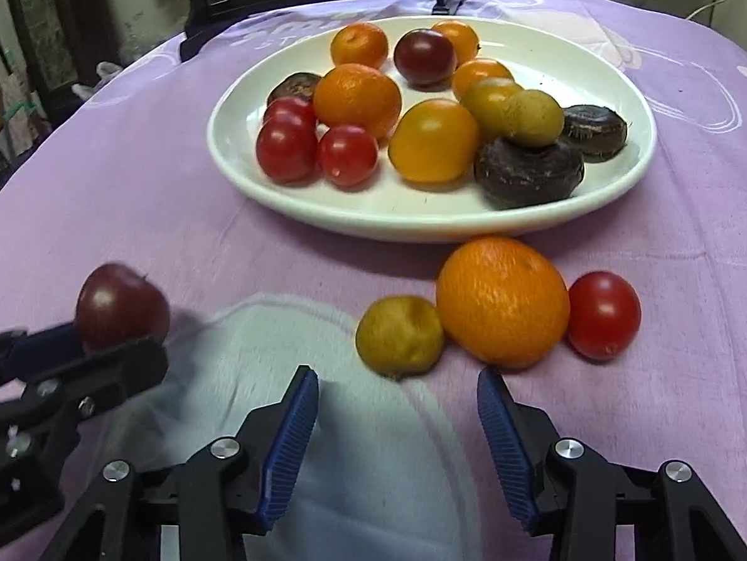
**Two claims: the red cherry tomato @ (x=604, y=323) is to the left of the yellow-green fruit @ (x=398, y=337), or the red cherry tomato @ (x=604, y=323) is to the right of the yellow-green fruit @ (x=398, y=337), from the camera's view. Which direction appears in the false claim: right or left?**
left

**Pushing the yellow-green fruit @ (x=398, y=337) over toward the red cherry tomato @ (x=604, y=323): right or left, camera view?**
right

